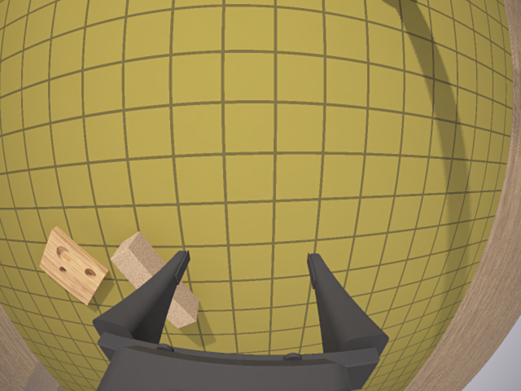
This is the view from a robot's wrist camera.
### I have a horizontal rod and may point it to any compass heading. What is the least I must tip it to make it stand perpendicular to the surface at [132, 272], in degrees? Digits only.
90

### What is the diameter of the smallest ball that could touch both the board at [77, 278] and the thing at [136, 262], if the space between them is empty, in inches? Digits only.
2

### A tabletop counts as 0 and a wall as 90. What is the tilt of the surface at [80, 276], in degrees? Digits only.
1

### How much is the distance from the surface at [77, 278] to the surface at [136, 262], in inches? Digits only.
5

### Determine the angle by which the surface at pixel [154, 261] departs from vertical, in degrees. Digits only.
0

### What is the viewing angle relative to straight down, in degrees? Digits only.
20

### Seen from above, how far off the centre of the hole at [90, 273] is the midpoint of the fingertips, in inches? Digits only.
9

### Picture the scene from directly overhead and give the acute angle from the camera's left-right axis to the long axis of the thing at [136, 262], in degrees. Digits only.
61

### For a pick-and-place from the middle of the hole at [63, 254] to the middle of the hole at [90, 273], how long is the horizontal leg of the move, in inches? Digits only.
2

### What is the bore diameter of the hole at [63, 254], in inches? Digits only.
1

